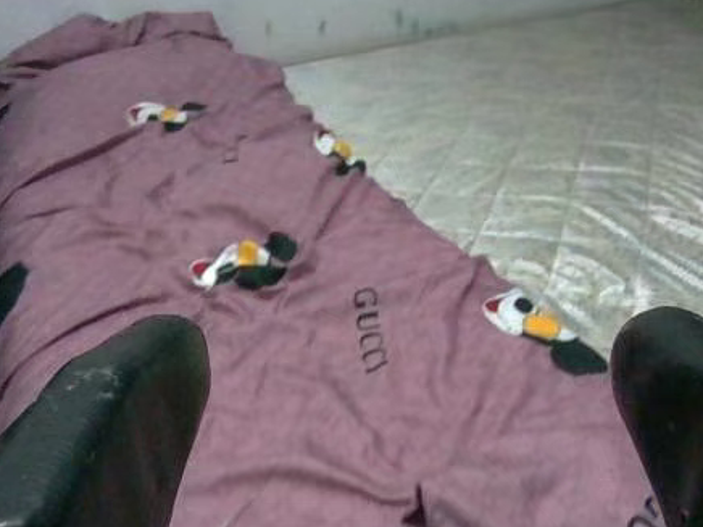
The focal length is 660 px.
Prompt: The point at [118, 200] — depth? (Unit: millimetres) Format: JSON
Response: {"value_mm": 882}

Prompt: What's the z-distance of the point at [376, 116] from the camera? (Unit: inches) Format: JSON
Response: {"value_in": 45.7}

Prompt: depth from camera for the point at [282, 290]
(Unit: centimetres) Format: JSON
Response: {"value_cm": 67.2}

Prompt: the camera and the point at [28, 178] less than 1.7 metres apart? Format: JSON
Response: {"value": true}

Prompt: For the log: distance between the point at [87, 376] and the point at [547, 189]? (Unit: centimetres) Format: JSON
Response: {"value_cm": 87.2}

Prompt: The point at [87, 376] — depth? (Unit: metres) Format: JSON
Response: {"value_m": 0.076}

